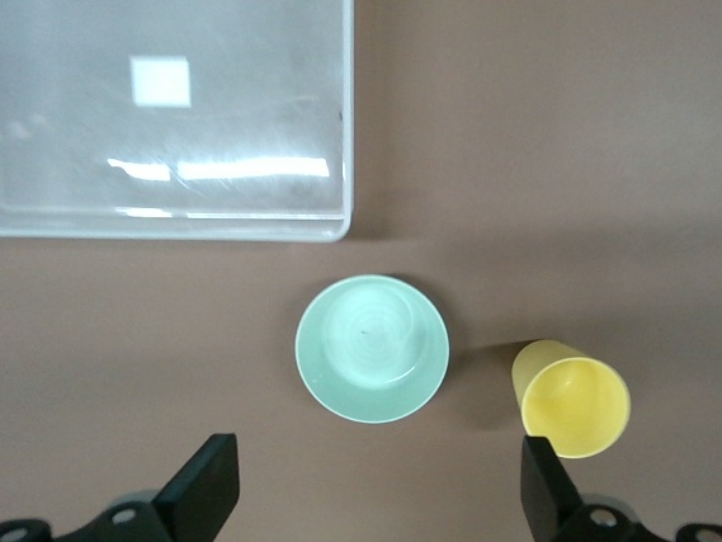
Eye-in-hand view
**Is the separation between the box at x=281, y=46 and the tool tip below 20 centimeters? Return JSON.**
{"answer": false}

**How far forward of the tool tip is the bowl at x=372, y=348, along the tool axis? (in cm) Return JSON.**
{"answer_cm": 26.1}

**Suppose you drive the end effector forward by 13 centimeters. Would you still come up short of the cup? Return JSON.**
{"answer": true}

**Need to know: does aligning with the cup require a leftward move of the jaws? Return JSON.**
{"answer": false}

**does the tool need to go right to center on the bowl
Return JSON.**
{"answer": false}

